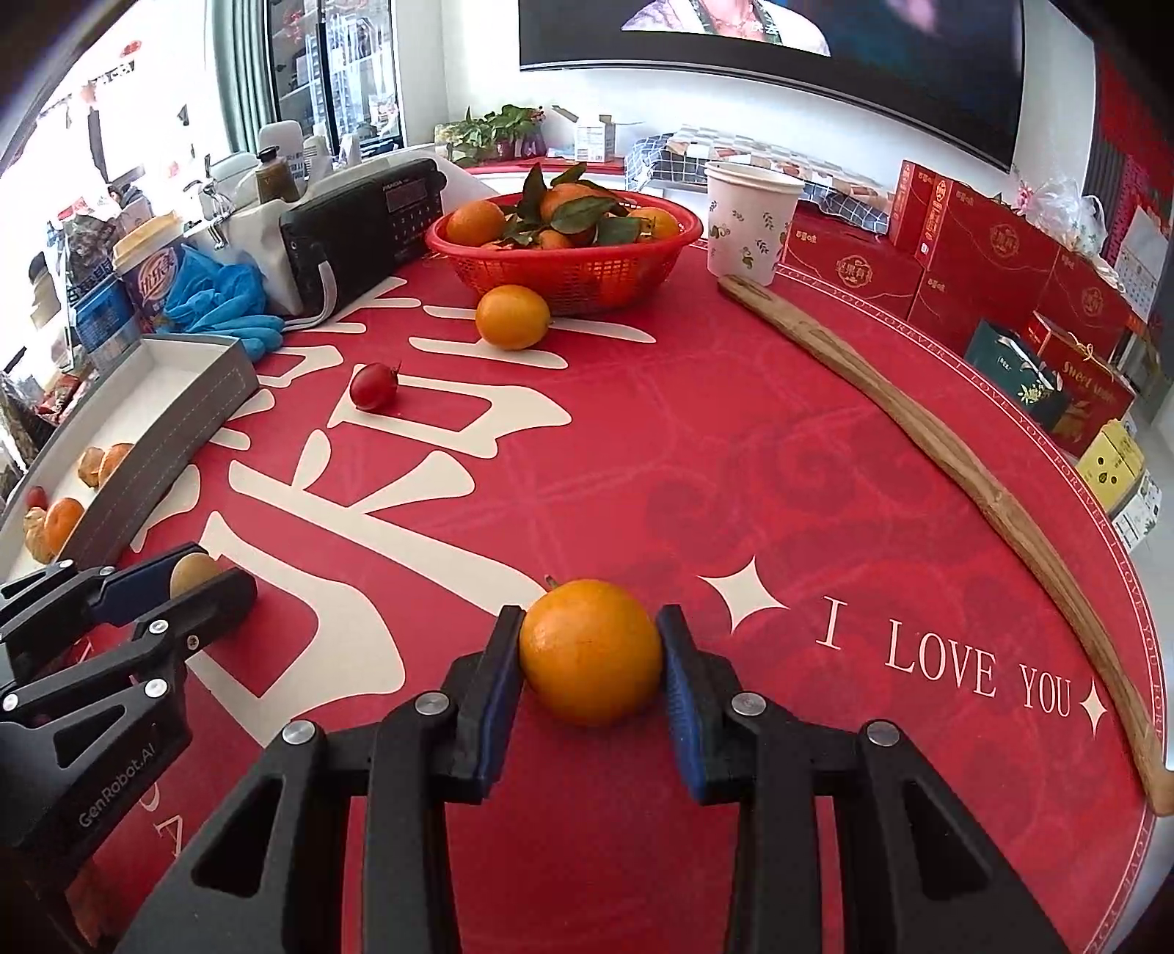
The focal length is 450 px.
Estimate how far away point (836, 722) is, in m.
0.106
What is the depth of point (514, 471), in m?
0.167
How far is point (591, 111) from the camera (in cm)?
123.7
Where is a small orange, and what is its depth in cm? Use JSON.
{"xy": [588, 643], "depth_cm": 9.2}
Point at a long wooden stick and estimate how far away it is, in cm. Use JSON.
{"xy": [829, 349], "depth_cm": 21.6}
